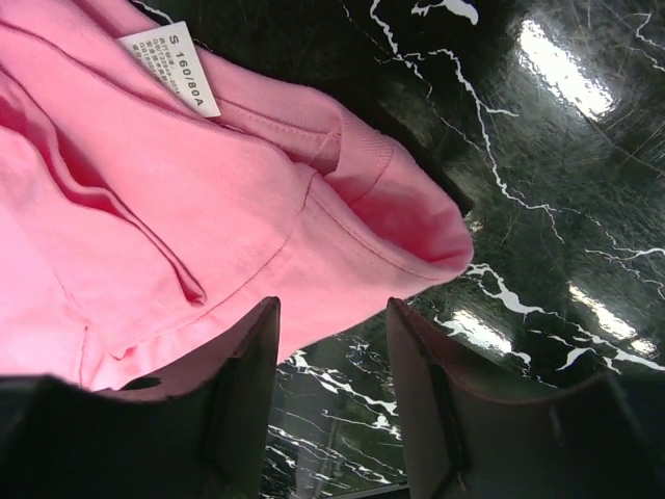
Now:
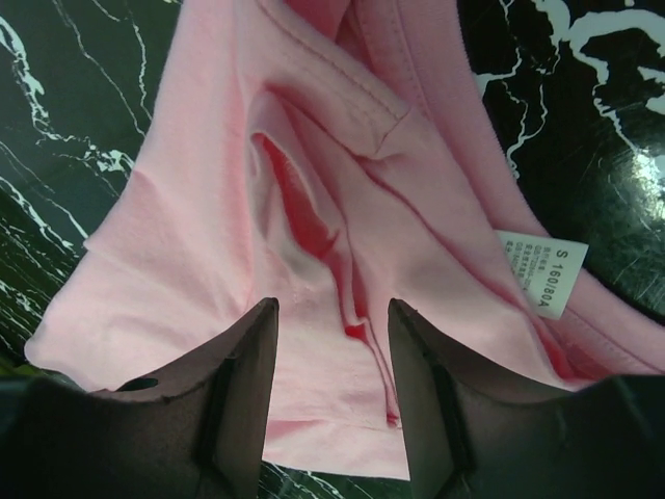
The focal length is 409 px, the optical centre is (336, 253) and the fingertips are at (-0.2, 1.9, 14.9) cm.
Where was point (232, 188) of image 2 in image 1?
out of view
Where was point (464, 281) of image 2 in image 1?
[130, 102]
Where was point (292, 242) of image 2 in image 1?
out of view
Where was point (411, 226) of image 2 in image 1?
[59, 61]
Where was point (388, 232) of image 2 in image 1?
[52, 78]
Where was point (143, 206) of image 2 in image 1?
out of view
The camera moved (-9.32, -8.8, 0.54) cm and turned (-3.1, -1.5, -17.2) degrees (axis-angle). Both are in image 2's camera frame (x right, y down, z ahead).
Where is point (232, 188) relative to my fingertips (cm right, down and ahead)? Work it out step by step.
Same point in image 1: out of view, so can't triangulate
Depth by eye ≈ 16.4 cm
Right of the camera = (x − centre x) × depth / focal length = (232 − 336) × 16.4 / 409 = -4.2 cm
Down from the camera = (y − centre y) × depth / focal length = (188 − 253) × 16.4 / 409 = -2.6 cm
From the fingertips = (right, down, depth) − fingertips = (-4.2, -2.6, 16.4) − (-0.2, 1.9, 14.9) = (-4.0, -4.5, 1.5) cm
If I closed now, would that point be between the fingertips? no
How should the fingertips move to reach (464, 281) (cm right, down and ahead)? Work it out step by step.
Same point in image 1: (130, 102)
Lens distortion: small
With the camera's turn undone = (130, 102) rotated by (3.1, 1.5, 17.2) degrees = (196, 25)
Parallax in x = 196 − 464 = -268 px
Pixels from centre = 196 − 336 = -140 px
Depth = (focal length × move right − pixels from centre × move ahead) / parallax = (409 × (-9.32) − (-140) × 0.54) / (-268) = (-3811.88 − (-75.6)) / (-268) = -3736.28 / (-268) = 13.9 cm
Right of the camera = (x − centre x) × depth / focal length = (464 − 336) × 13.9 / 409 = 4.4 cm
Down from the camera = (y − centre y) × depth / focal length = (281 − 253) × 13.9 / 409 = 1.0 cm
From the fingertips = (right, down, depth) − fingertips = (4.4, 1.0, 13.9) − (-0.2, 1.9, 14.9) = (4.6, -0.9, -1.0) cm
If I closed now, would that point be between the fingertips? maybe
